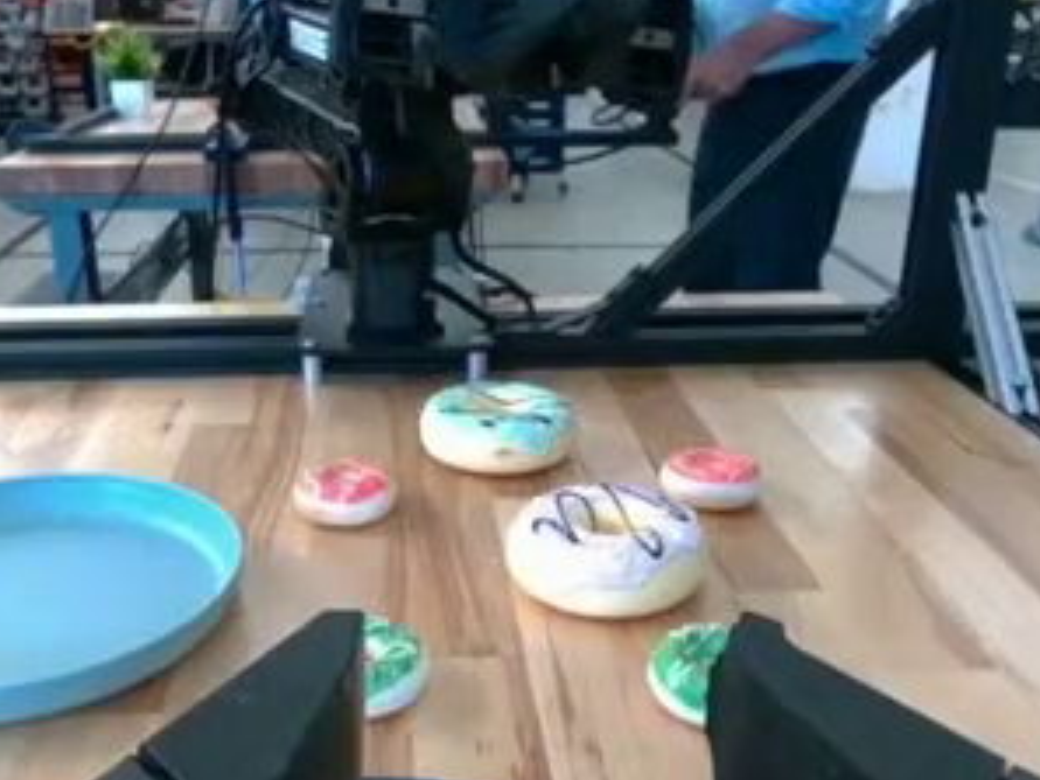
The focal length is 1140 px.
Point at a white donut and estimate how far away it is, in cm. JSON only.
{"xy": [604, 543], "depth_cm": 46.4}
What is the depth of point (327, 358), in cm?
74.3
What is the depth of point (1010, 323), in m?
0.706
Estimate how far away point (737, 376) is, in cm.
75.2
